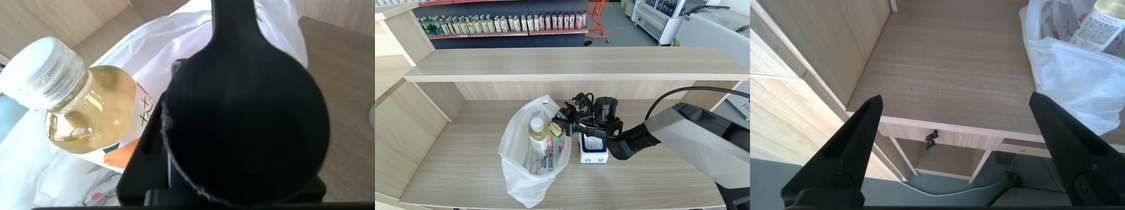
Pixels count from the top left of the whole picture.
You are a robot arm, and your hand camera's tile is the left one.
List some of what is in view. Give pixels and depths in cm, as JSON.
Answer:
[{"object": "bottle", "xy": [75, 99], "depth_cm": 10.8}]

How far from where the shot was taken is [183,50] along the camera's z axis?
25.4 cm

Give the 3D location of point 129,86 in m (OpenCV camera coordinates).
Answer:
(-0.040, -0.012, 0.131)

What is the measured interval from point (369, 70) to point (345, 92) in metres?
0.041

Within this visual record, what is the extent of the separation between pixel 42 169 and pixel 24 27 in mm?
420

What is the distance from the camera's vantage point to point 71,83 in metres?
0.104

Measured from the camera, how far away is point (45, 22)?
473 millimetres

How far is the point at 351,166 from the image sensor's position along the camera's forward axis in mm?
177

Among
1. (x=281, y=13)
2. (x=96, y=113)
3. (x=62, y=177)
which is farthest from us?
(x=62, y=177)

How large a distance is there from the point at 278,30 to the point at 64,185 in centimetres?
29.3

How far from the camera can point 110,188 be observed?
0.246 m

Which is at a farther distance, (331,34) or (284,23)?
(331,34)

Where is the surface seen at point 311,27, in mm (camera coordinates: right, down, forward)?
(182, -115, 283)

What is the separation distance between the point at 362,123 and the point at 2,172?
355 mm

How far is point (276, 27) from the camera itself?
13.4 cm

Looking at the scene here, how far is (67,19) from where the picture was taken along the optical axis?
19.35 inches

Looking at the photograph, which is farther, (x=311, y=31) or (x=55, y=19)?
(x=55, y=19)

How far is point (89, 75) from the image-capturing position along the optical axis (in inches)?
4.51
